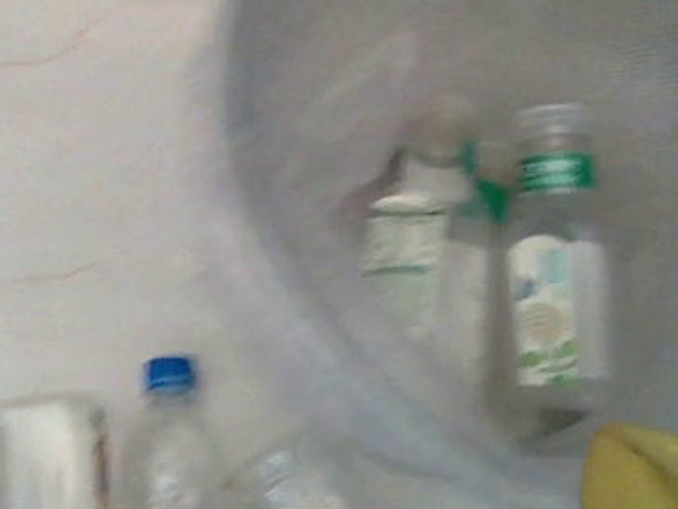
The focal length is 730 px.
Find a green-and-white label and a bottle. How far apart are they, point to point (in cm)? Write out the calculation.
Green-and-white label: pixel (548, 170), depth ≈ 40.3 cm
Bottle: pixel (557, 366), depth ≈ 37.0 cm
Offset in the image plane ≈ 10.1 cm
Depth offset = 40.3 - 37.0 = 3.3 cm
Straight-line distance = √(offset in the image plane² + depth offset²) = √(10.1² + 3.3²) = 10.6 cm
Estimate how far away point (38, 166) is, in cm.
52.0
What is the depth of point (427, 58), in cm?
37.1
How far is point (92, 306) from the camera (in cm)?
48.0
